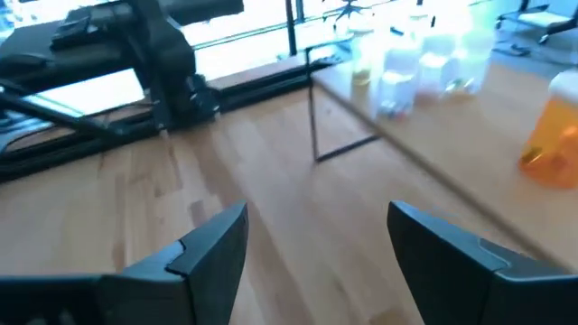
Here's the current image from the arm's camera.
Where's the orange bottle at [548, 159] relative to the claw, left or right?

right

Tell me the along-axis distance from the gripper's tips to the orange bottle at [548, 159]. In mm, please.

92 mm

